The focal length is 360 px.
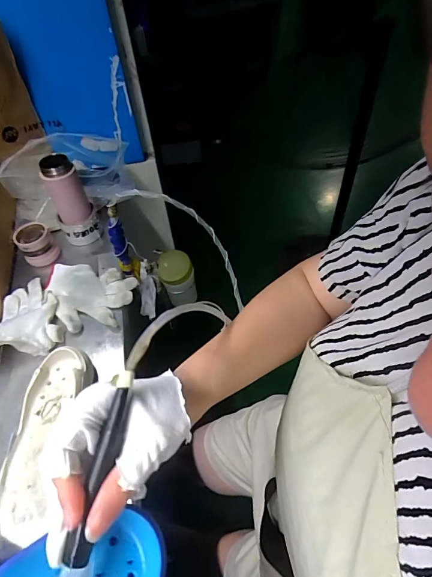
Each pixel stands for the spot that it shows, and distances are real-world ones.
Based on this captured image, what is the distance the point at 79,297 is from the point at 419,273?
60.3 centimetres

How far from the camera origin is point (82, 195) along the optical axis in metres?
0.731

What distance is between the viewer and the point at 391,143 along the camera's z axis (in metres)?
1.074

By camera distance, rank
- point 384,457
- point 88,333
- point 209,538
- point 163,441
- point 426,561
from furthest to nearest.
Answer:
point 209,538 > point 88,333 > point 163,441 > point 384,457 > point 426,561

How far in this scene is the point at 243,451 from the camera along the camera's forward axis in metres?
0.612

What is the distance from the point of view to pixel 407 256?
227mm

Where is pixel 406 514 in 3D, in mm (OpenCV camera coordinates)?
(92, 109, 174)

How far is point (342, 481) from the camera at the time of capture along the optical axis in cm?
22.7

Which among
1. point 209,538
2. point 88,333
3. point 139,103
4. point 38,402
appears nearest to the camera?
point 38,402

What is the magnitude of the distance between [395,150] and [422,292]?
1059 mm

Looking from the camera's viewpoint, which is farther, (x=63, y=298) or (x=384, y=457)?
(x=63, y=298)

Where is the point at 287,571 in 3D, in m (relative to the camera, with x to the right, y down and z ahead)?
(0.072, 0.287, 0.367)

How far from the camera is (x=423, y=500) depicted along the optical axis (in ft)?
0.548

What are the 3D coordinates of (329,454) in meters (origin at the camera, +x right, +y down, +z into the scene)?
(0.077, 0.112, 0.243)

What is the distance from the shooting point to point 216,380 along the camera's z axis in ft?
0.965

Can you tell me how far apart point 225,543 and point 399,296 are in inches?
25.87

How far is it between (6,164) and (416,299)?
2.377ft

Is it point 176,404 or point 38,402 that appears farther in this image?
point 38,402

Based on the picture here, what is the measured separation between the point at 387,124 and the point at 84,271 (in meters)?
0.966

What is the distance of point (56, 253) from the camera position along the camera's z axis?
2.472ft

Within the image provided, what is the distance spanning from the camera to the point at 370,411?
0.733 ft

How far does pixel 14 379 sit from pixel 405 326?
0.609 metres

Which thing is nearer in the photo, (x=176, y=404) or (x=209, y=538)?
(x=176, y=404)
